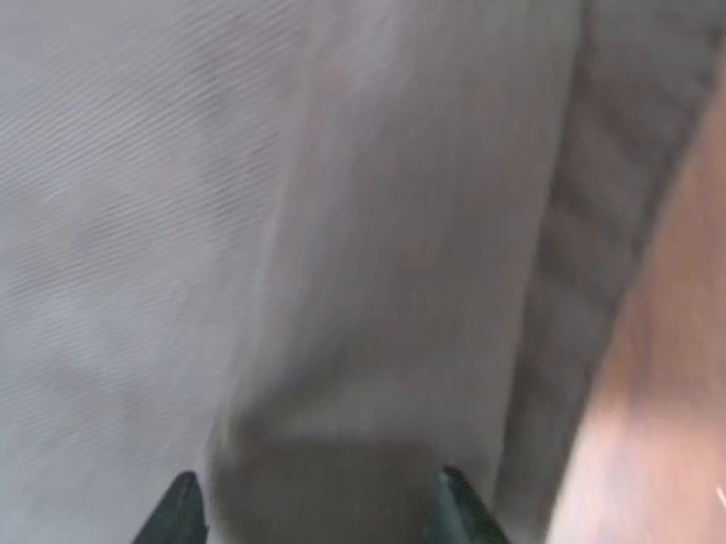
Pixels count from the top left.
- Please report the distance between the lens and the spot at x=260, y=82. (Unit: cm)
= 10.3
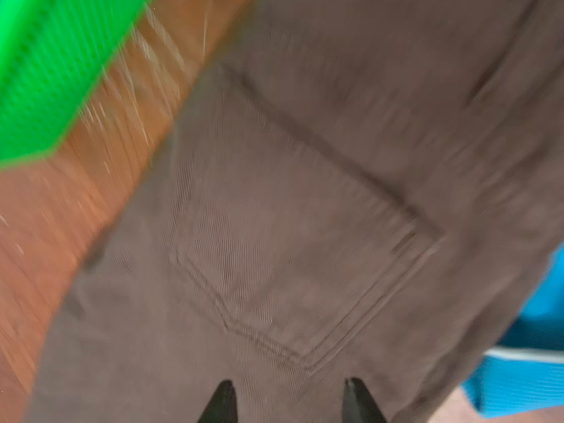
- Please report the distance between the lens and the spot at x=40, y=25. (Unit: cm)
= 18.4
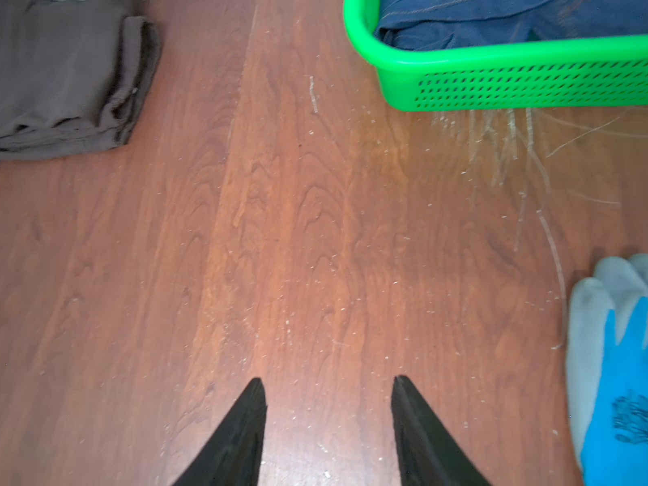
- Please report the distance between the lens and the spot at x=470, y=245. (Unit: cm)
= 25.3
